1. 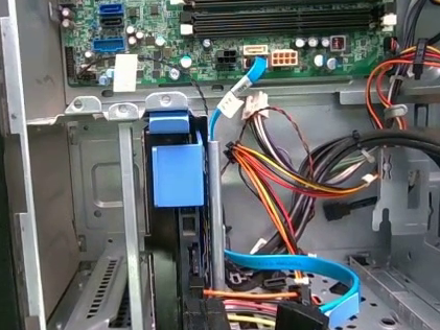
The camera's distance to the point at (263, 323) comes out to 18.2 cm.
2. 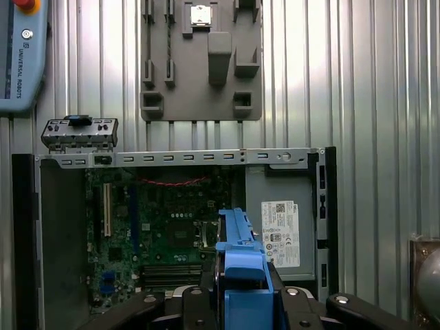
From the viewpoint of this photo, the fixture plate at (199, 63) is 46.1 cm away.
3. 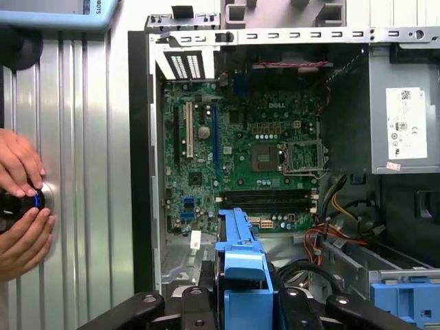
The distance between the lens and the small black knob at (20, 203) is 40.5 cm.
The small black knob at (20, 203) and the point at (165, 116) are 25.5 cm apart.
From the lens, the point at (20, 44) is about 43.4 cm away.
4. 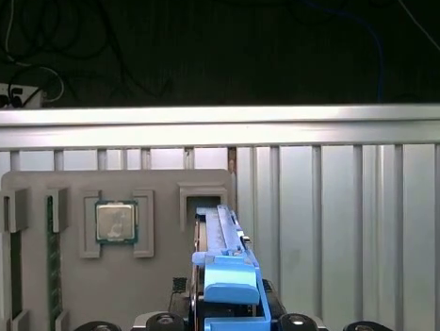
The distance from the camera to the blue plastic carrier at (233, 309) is 12.9 cm.
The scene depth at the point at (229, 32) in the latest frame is 116.0 cm.
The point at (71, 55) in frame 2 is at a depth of 46.4 cm.
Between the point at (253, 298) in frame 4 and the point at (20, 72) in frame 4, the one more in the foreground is the point at (253, 298) in frame 4.
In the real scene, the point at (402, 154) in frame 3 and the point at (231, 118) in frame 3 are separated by 23.8 cm, point to point.
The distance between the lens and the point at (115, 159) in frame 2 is 29.7 cm.
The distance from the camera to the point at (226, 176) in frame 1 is 33.4 cm.
